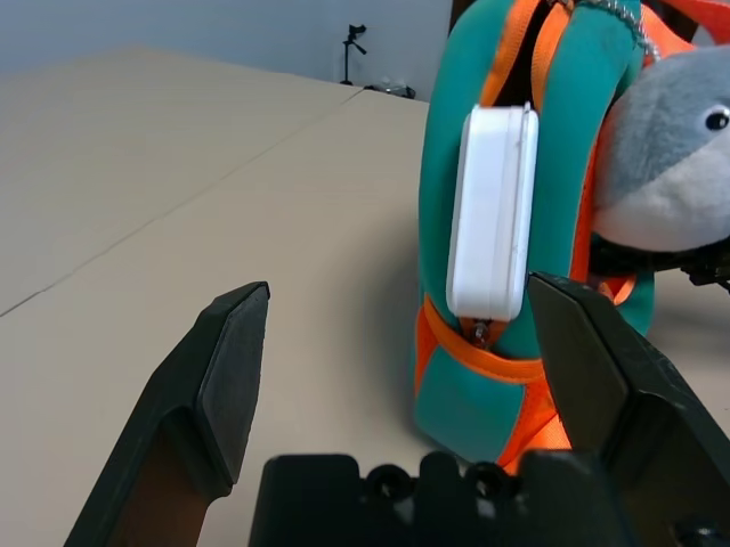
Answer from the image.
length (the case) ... 0.087m.
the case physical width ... 0.030m.
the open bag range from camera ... 0.206m.
